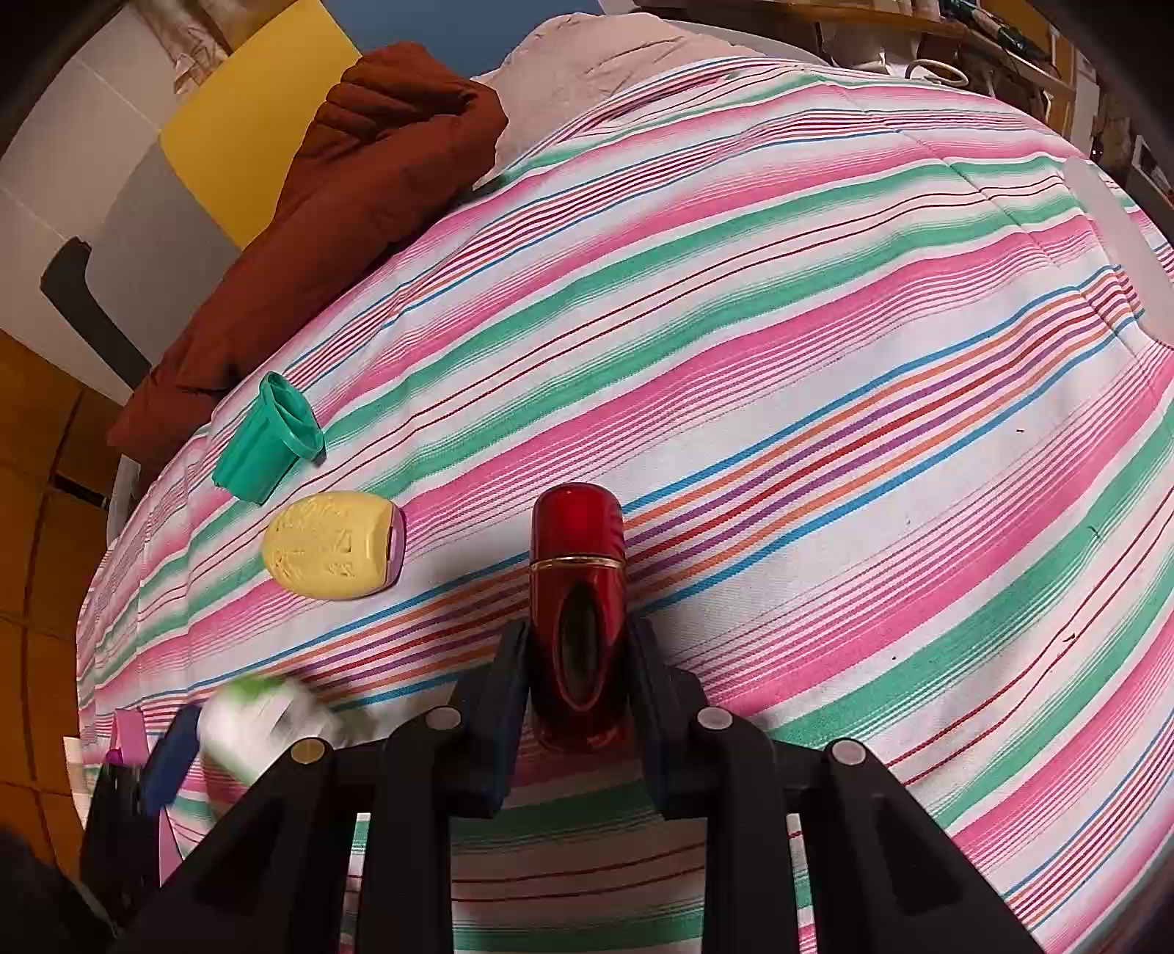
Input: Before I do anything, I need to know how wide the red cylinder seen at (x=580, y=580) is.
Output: about 1.0 in
